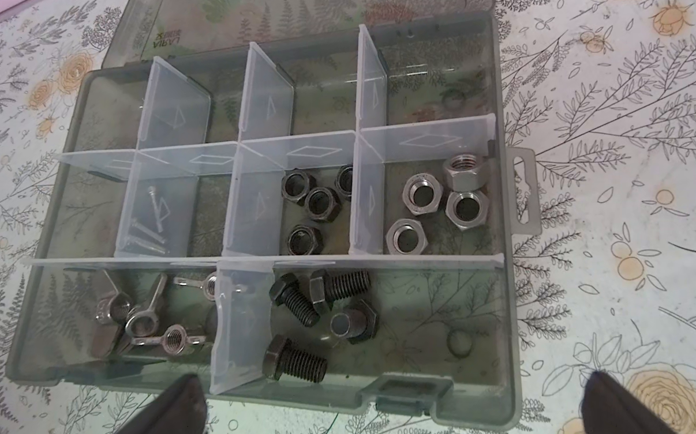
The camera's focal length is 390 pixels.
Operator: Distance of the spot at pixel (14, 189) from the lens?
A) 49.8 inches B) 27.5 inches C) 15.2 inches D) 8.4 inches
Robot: C
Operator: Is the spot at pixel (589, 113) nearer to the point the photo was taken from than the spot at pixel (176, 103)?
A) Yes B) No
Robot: A
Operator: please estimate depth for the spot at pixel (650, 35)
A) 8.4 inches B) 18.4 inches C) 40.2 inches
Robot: A
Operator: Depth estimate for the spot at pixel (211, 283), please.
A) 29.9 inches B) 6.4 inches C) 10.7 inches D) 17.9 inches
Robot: C
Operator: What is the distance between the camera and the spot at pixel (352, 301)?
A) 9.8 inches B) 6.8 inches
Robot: A
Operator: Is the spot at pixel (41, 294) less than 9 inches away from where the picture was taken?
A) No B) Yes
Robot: A
